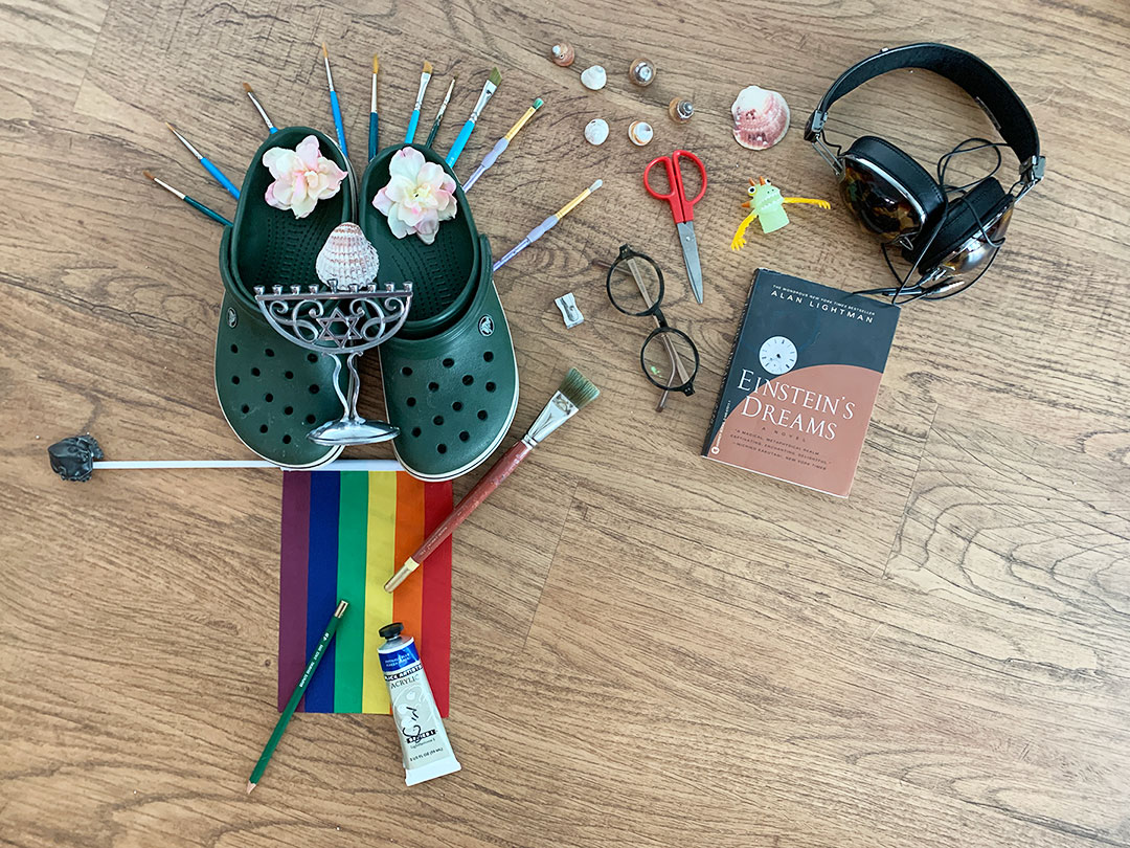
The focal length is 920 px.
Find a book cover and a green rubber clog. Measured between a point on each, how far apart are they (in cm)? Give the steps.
Book cover: pixel (803, 381), depth ≈ 77.2 cm
Green rubber clog: pixel (442, 341), depth ≈ 70.4 cm
Difference across the image ≈ 29.6 cm
Depth difference = 77.2 - 70.4 = 6.8 cm
Total distance = √(difference across the image² + depth difference²) = √(29.6² + 6.8²) = 30.4 cm
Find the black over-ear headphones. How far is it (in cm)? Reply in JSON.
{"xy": [916, 192], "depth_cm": 71.3}
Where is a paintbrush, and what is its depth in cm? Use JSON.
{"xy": [506, 464], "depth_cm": 75.7}
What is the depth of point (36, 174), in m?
0.775
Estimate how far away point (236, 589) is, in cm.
77.7
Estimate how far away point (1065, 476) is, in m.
0.782
